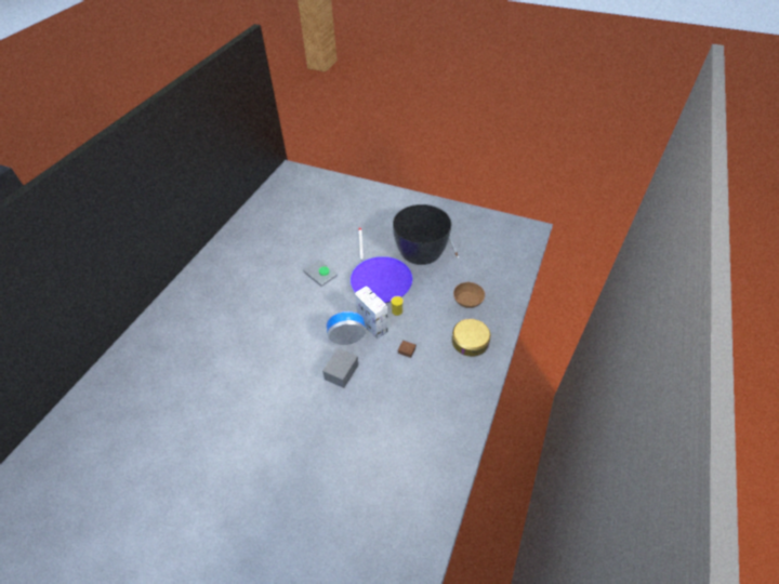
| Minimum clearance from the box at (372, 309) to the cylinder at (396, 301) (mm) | 42 millimetres |
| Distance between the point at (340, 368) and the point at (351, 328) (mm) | 91 millimetres |
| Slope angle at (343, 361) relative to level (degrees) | 0 deg |
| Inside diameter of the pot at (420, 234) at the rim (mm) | 146 millimetres |
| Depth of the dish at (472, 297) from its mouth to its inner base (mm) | 22 millimetres |
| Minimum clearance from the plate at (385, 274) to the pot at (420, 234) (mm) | 16 millimetres |
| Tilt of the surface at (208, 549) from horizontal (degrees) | 0 deg |
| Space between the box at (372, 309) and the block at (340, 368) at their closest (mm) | 79 millimetres |
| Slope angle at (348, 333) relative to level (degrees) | 90 deg |
